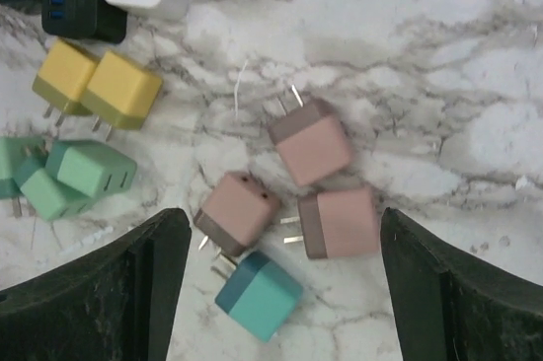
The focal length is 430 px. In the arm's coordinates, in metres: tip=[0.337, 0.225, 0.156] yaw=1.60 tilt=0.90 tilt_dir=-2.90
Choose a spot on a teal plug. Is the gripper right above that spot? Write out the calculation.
Teal plug: pixel (259, 297)
Going straight down, the gripper lands at: (339, 194)
Error right in the picture ≈ -0.053 m
Error up in the picture ≈ -0.067 m
Picture right, in the arm's axes = (cos(yaw), sin(yaw)) = (cos(1.60), sin(1.60)) = (-0.029, 1.000)
Picture up, in the arm's axes = (-sin(yaw), cos(yaw)) = (-1.000, -0.029)
Move = error right * picture right + error up * picture up = -0.053 * (-0.029, 1.000) + (-0.067) * (-1.000, -0.029) = (0.069, -0.051) m
Target = tip + move = (0.337, 0.225) + (0.069, -0.051) = (0.406, 0.174) m
Distance to move = sqrt(0.069^2 + (-0.051)^2) = 0.086 m
Lined up (within 0.02 m)? 0.086 >= 0.02, so no
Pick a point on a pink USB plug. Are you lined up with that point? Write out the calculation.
Pink USB plug: pixel (337, 213)
Going straight down, the gripper lands at: (339, 194)
Error right in the picture ≈ -0.001 m
Error up in the picture ≈ -0.012 m
Picture right, in the arm's axes = (cos(yaw), sin(yaw)) = (cos(1.60), sin(1.60)) = (-0.029, 1.000)
Picture up, in the arm's axes = (-sin(yaw), cos(yaw)) = (-1.000, -0.029)
Move = error right * picture right + error up * picture up = -0.001 * (-0.029, 1.000) + (-0.012) * (-1.000, -0.029) = (0.012, -0.001) m
Target = tip + move = (0.337, 0.225) + (0.012, -0.001) = (0.349, 0.224) m
Distance to move = sqrt(0.012^2 + (-0.001)^2) = 0.012 m
Lined up (within 0.02 m)? 0.012 < 0.02, so yes
